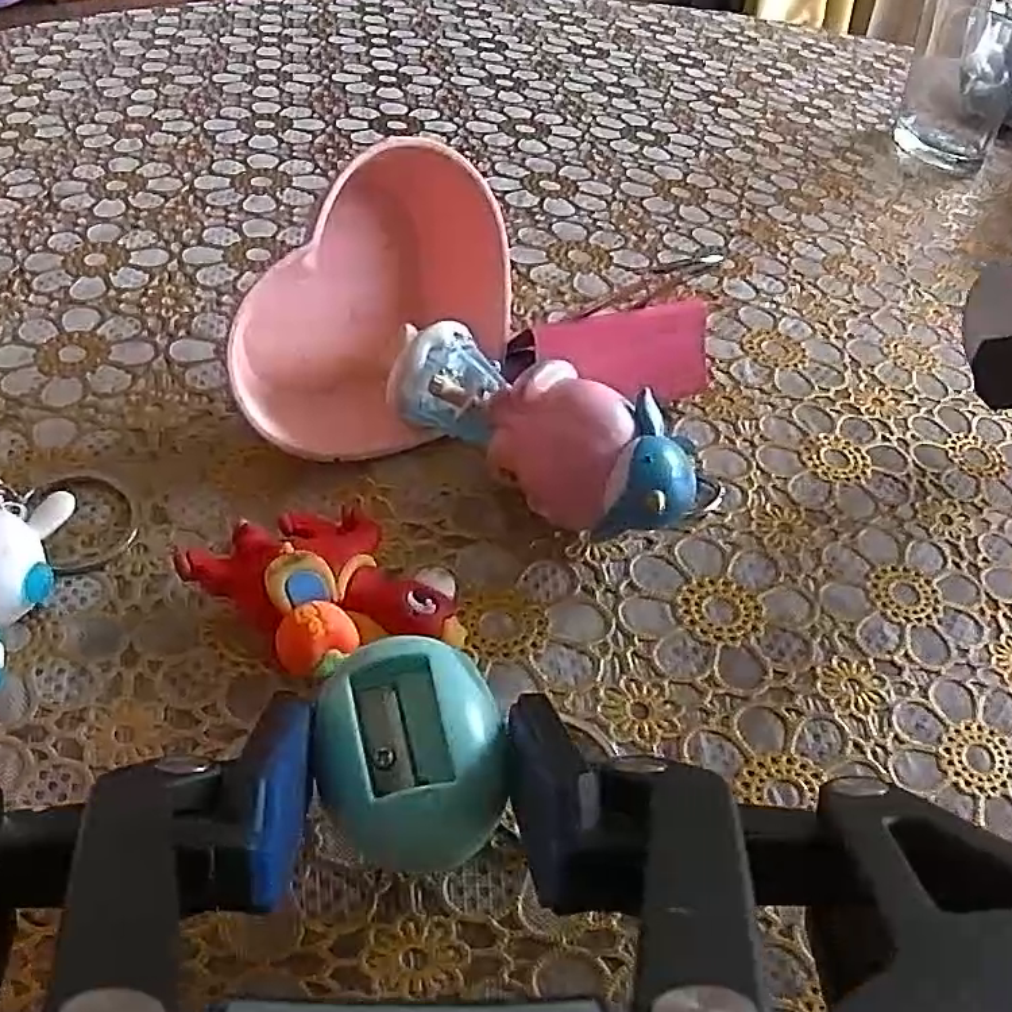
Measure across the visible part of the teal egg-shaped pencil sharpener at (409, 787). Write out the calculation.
Physical size ≈ 3.3 cm
Edge pixels: (405, 637), (412, 875)
Size in the image = √((412 - 405)² + (875 - 637)²) = 238 px
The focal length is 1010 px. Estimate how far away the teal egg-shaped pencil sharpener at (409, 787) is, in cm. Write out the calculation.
Depth = focal length × physical size / size in the image = 1010 × 3.3 / 238 = 14.0 cm
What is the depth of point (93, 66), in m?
0.395
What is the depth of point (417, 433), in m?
0.234
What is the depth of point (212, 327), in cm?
26.8
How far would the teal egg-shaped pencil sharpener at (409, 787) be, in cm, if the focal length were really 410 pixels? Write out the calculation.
Depth = focal length × physical size / size in the image = 410 × 3.3 / 238 = 5.7 cm
